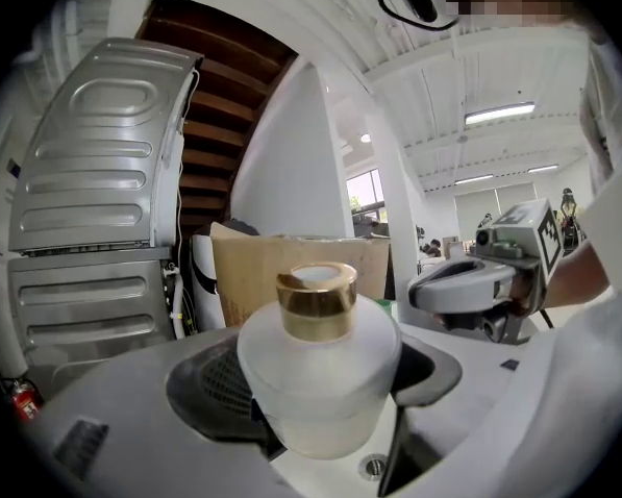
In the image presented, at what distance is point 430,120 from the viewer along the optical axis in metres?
1.71

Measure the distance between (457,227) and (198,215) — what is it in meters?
6.58

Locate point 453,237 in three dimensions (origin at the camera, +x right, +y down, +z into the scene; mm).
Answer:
(4572, -352, 3942)

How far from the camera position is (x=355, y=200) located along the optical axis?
156.11 inches

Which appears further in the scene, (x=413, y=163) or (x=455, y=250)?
(x=455, y=250)

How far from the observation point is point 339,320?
0.06 meters

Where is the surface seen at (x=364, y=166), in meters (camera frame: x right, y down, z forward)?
(1.236, -1.948, 3.290)

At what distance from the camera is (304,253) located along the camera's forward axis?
0.989 feet

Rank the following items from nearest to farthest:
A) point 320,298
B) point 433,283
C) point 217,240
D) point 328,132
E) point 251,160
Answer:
1. point 320,298
2. point 433,283
3. point 217,240
4. point 328,132
5. point 251,160

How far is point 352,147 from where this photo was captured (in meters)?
2.55

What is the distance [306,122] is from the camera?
3.285 feet

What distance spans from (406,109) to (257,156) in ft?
7.44

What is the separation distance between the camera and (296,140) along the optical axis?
1085 millimetres

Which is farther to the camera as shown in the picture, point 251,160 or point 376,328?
point 251,160

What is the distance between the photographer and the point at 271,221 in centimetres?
135.5

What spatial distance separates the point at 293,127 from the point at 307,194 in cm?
65.3

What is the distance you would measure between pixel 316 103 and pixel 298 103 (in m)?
0.24

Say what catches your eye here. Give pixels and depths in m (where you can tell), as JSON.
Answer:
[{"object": "drain", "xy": [374, 465]}, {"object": "gold cap", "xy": [316, 300], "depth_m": 0.063}]
